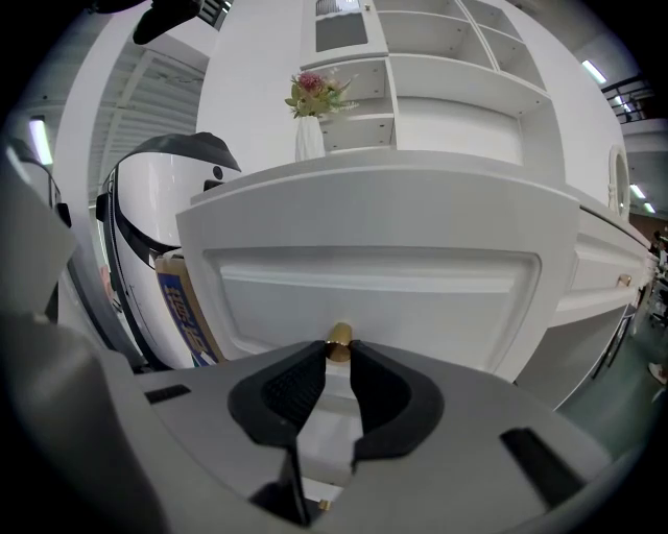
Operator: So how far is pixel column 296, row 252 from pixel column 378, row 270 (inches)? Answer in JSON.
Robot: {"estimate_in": 2.4}
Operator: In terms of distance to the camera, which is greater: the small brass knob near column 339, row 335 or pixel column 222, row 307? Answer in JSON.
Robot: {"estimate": "pixel column 222, row 307"}
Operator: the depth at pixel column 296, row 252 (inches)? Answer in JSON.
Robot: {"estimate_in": 4.6}
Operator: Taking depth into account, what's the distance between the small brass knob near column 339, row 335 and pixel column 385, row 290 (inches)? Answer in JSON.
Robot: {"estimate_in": 1.8}
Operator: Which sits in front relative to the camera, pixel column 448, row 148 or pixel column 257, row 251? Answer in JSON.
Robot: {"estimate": "pixel column 257, row 251"}
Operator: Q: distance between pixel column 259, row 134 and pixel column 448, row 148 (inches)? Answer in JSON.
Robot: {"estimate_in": 36.4}
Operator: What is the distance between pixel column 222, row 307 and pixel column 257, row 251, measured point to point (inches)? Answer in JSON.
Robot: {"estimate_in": 3.4}
